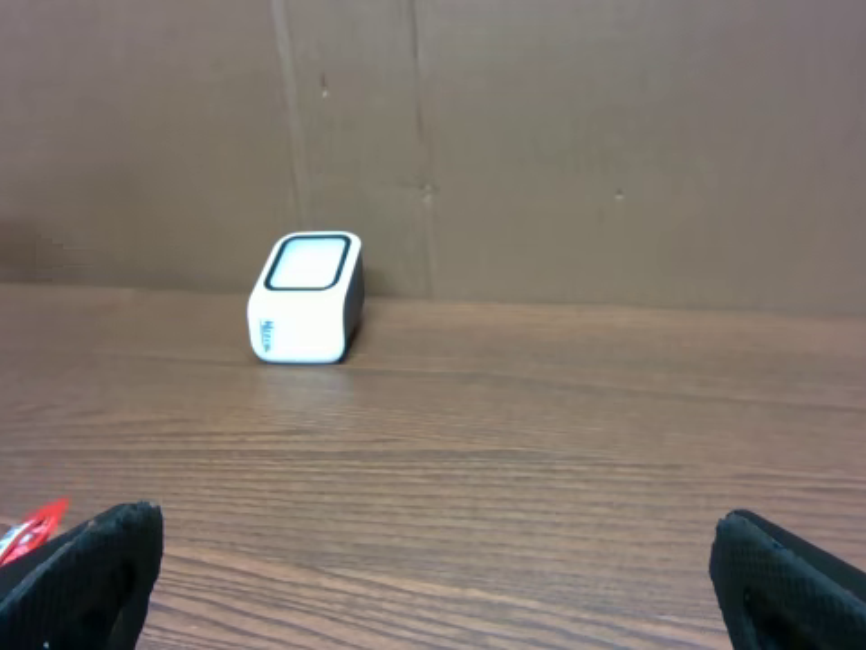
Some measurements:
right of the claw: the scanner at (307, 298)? no
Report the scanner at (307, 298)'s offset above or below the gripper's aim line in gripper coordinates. down 12.5 centimetres
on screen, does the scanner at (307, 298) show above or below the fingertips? above
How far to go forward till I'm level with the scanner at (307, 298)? 40.8 centimetres
